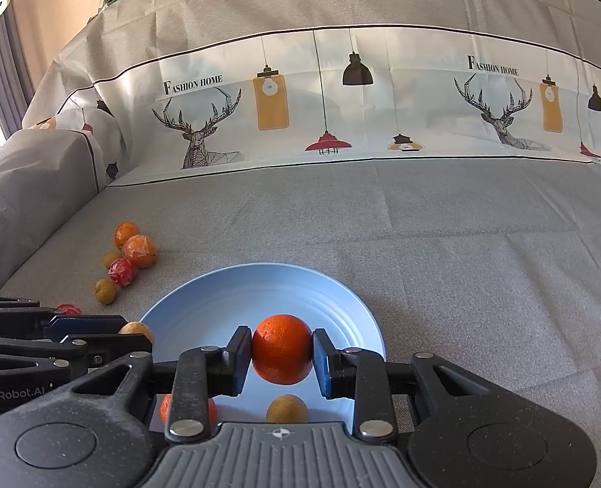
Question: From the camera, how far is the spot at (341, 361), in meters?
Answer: The camera is 0.102 m from the spot at (341, 361).

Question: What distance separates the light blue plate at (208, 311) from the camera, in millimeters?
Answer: Approximately 269 mm.

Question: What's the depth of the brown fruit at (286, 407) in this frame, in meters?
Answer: The brown fruit at (286, 407) sits about 0.175 m away.

